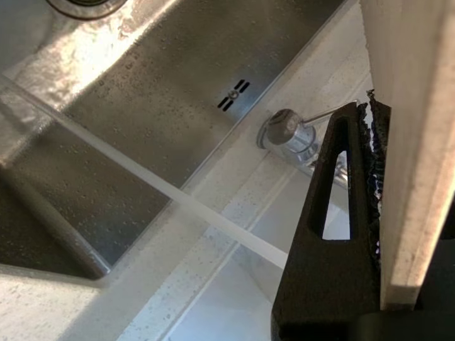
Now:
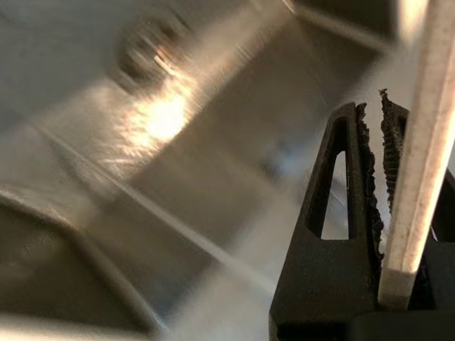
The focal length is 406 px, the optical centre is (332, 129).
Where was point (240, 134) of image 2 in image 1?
[195, 69]
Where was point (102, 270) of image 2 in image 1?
[39, 210]
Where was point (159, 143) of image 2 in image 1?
[103, 77]
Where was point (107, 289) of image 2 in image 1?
[44, 229]
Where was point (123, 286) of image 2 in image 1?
[63, 227]
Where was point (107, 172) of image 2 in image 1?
[42, 106]
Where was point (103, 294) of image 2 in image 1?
[38, 234]
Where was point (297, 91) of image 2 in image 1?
[257, 25]
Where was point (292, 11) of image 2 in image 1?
out of view
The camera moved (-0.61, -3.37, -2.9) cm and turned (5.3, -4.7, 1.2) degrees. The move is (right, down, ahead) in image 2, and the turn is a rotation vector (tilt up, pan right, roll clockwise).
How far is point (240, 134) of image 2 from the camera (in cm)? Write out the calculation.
Same point in image 1: (195, 69)
Lens distortion: small
Corrected for the turn = (195, 69) rotated by (-5.3, 4.7, -1.2) degrees = (231, 110)
Disparity in y = 110 − 134 = -24 px
Pixels from centre = 110 − 129 = -19 px
Depth = (focal length × move down − pixels from centre × move ahead) / disparity = (406 × (-3.37) − (-19) × (-2.9)) / (-24) = (-1368.22 − 55.1) / (-24) = -1423.32 / (-24) = 59.3 cm
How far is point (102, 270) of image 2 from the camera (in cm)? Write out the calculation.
Same point in image 1: (39, 210)
Lens distortion: small
Corrected for the turn = (39, 210) rotated by (-5.3, 4.7, -1.2) degrees = (83, 250)
Disparity in y = 250 − 270 = -20 px
Pixels from centre = 250 − 129 = 121 px
Depth = (focal length × move down − pixels from centre × move ahead) / disparity = (406 × (-3.37) − 121 × (-2.9)) / (-20) = (-1368.22 − (-350.9)) / (-20) = -1017.32 / (-20) = 50.9 cm
